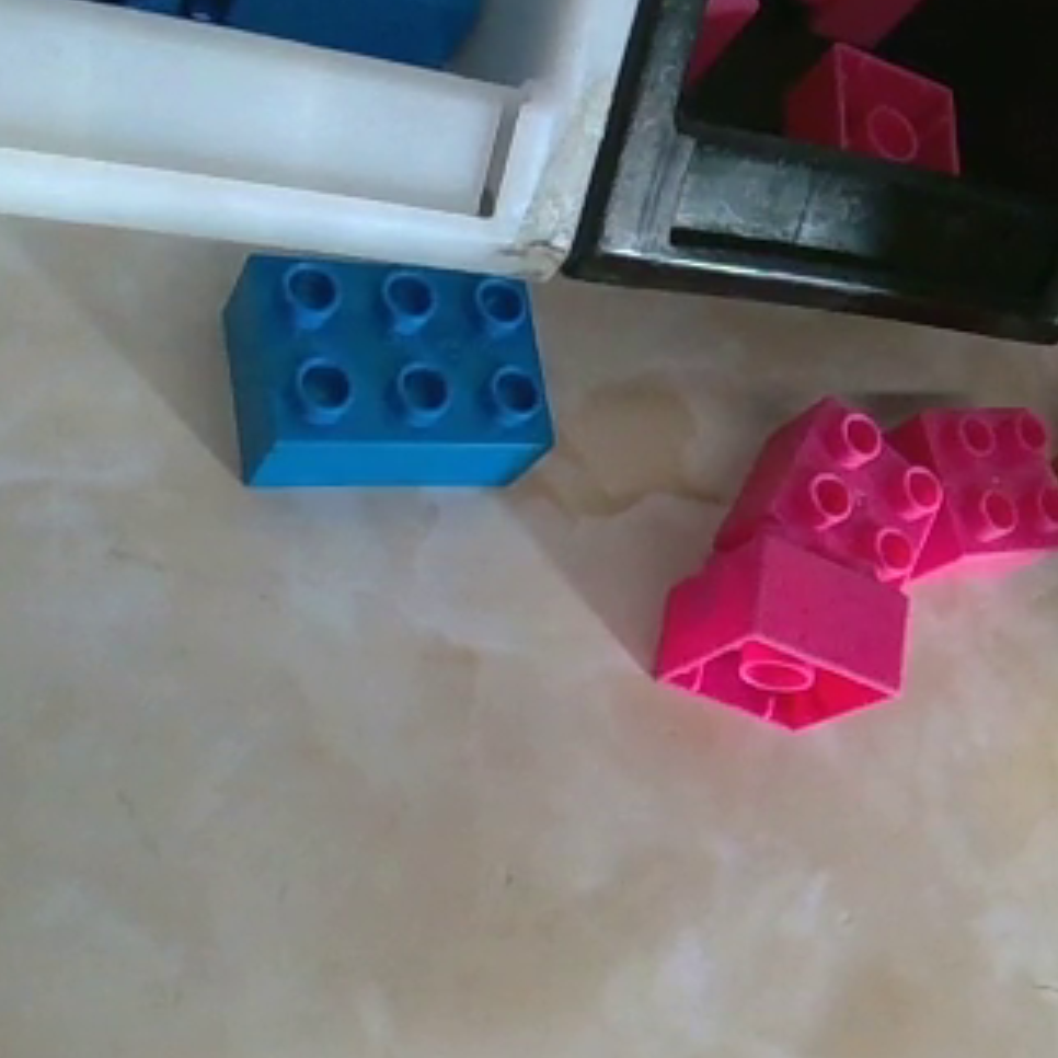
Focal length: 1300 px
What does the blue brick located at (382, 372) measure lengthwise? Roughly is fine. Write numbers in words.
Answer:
five centimetres
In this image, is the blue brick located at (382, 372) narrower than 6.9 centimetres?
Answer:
yes
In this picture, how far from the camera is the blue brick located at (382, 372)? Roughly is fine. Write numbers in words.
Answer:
twenty centimetres
